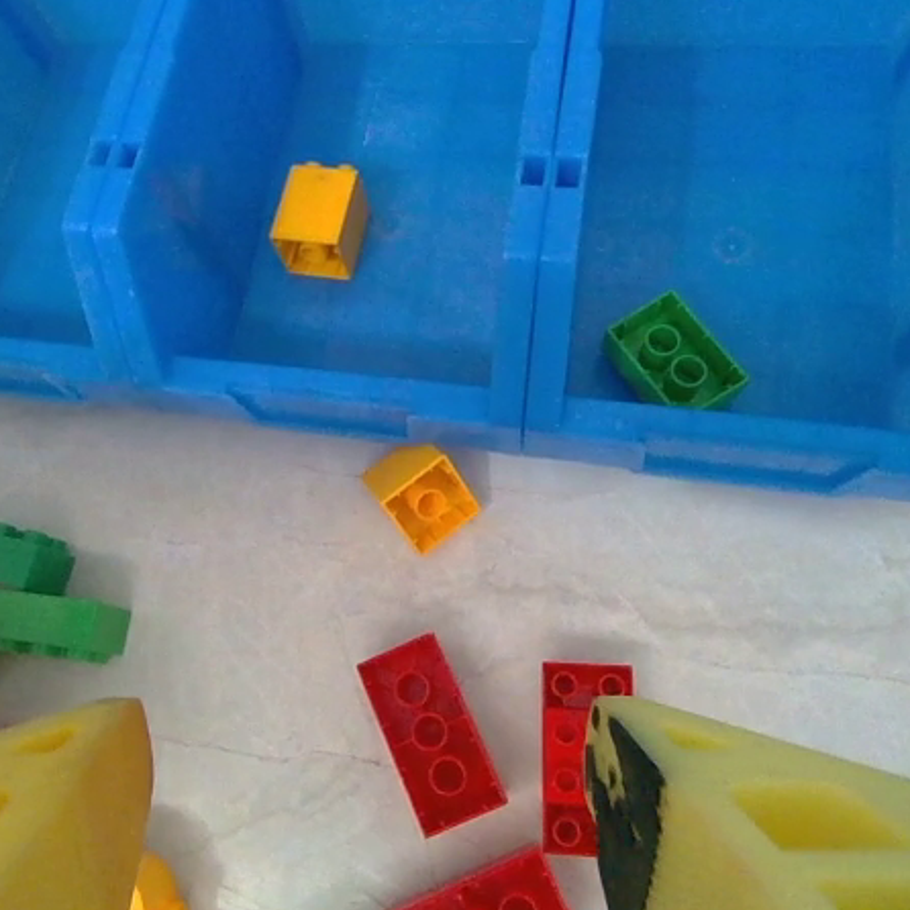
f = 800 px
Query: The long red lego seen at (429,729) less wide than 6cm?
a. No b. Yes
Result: b
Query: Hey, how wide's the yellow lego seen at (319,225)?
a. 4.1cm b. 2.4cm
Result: a
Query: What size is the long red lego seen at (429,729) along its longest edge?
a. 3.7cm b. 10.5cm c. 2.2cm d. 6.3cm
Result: d
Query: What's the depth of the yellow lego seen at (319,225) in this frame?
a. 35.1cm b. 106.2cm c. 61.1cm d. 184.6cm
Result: a
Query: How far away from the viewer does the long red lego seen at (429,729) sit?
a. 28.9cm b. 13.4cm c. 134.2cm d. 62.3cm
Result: a
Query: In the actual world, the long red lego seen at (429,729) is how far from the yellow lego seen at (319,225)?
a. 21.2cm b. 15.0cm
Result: a
